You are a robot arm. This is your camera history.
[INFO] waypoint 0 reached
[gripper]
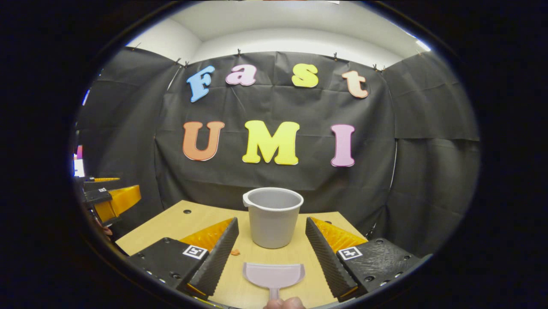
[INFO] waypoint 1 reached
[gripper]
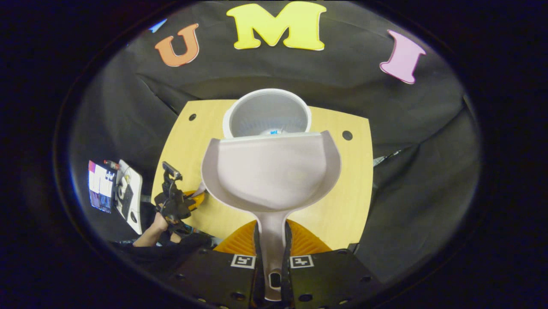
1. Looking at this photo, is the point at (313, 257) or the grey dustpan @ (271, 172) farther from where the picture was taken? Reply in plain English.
Ranking the point at (313, 257) and the grey dustpan @ (271, 172) by depth, the farther comes out as the grey dustpan @ (271, 172).
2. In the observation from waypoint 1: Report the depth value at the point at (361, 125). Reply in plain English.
Seen from the camera, the point at (361, 125) lies at a depth of 49.2 cm.
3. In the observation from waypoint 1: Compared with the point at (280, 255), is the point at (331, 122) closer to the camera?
No
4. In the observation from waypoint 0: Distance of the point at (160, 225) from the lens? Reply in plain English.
The point at (160, 225) appears at a camera distance of 51.4 cm.
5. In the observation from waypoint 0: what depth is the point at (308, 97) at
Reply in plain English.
By my estimate, the point at (308, 97) is 75.0 cm from the camera.
